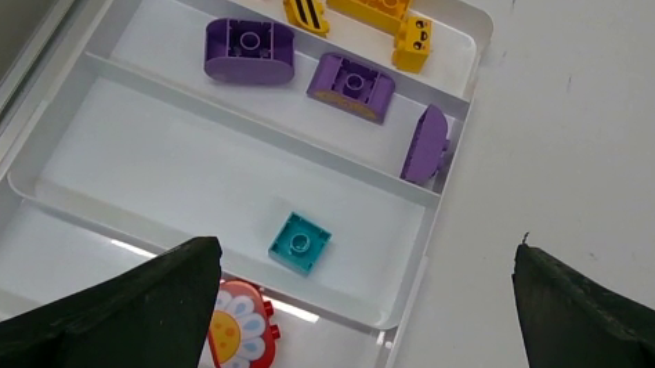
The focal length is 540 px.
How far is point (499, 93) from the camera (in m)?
0.46
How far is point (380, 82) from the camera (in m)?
0.41
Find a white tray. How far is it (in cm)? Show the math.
Location: (141, 154)
Endpoints: (46, 92), (431, 226)
Size in pixels = √((431 − 46)² + (226 − 92)²) = 408 px
True size ≈ 27.7 cm
Distance from the camera = focal length × true size / size in pixels = 540 × 27.7 / 408 = 36.7 cm
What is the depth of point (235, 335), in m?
0.34
